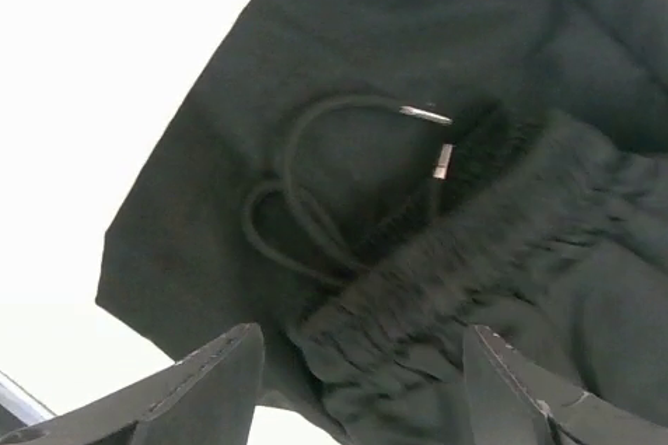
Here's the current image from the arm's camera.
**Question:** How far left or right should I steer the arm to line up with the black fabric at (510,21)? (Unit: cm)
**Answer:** 5.1 centimetres right

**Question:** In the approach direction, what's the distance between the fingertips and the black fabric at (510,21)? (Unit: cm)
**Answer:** 12.4 centimetres

